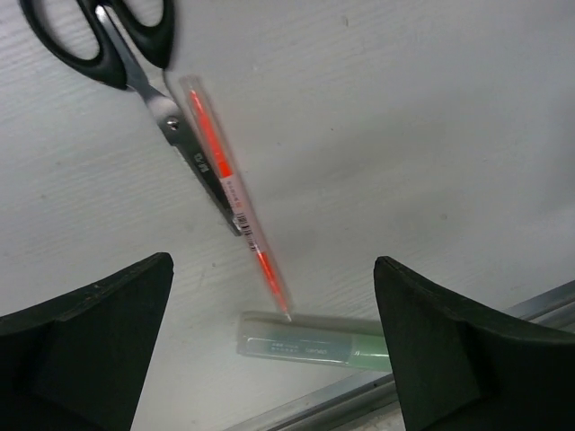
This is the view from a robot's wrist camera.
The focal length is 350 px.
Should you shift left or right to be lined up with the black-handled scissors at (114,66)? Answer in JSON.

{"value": "left"}

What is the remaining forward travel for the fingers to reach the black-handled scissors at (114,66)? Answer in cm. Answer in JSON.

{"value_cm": 7.6}

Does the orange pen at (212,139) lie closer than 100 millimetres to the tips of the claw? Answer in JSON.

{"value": true}

